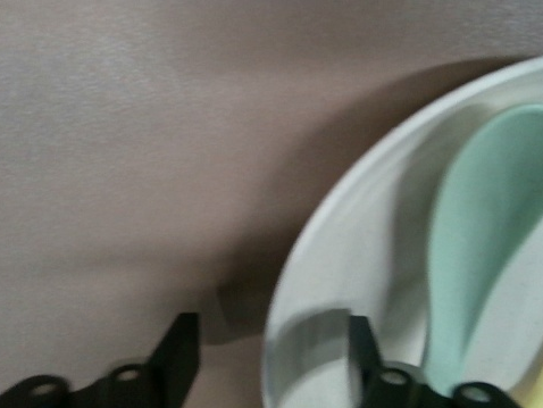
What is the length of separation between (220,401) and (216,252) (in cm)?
6.3

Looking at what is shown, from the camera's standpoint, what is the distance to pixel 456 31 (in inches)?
5.02

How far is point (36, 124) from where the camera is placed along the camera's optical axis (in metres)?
0.140

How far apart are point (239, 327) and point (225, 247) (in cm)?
3.2

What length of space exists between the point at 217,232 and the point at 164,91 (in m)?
0.049

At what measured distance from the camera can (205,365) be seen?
6.64 inches

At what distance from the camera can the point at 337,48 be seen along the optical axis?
5.13 inches

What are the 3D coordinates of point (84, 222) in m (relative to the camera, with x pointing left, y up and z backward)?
(0.062, -0.006, -0.151)

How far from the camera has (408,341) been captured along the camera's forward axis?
0.163 meters

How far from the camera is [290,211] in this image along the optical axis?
0.148m

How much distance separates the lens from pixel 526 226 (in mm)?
134

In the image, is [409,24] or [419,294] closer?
[409,24]

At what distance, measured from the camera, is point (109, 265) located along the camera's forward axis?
0.156 m

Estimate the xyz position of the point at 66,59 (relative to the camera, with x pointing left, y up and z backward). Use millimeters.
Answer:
(61, 43, -134)

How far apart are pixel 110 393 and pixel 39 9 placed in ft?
0.354

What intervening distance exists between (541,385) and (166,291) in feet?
0.478

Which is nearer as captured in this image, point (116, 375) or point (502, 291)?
point (116, 375)

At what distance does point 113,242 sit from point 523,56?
146 mm

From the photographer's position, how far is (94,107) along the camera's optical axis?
0.453ft

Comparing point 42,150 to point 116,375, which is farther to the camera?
point 42,150

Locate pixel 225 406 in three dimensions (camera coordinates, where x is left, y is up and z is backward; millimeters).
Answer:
(18, -79, -175)
